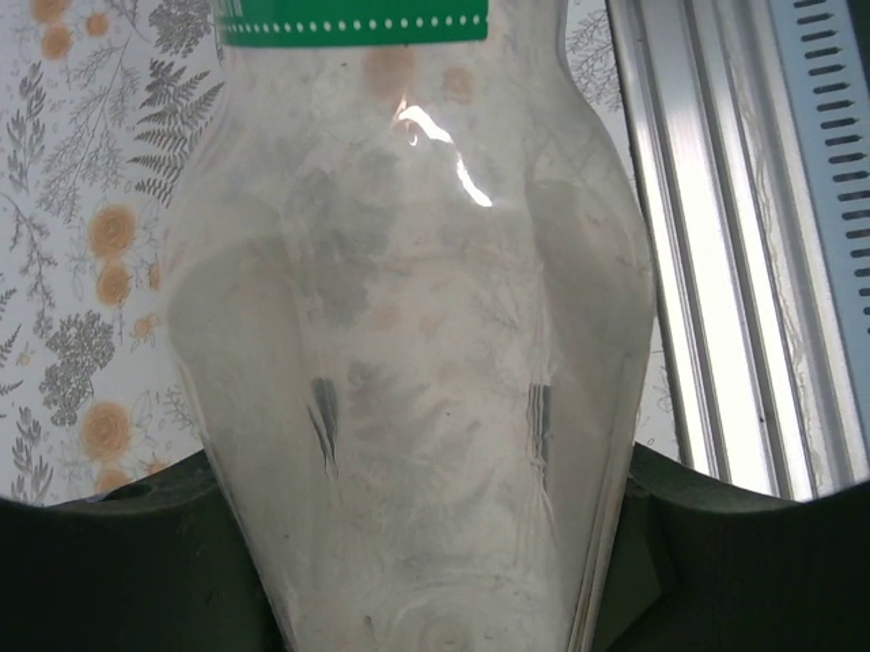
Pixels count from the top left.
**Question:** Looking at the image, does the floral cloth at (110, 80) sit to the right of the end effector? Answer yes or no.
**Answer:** no

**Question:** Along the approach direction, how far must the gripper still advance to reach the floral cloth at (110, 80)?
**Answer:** approximately 329 mm

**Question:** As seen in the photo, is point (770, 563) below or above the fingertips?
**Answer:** below

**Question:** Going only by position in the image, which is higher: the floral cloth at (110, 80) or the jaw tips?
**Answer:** the floral cloth at (110, 80)

